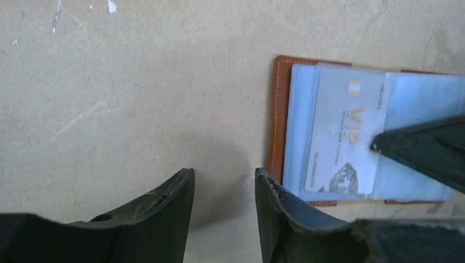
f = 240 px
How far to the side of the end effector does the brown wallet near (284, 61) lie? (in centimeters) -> Around 4.1 cm to the right.
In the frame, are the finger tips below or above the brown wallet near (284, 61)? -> In the frame, the finger tips are below the brown wallet near (284, 61).
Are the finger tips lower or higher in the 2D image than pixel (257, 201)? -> In the 2D image, the finger tips appear higher than pixel (257, 201).
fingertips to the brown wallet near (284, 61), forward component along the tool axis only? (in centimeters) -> 6.1 cm forward.
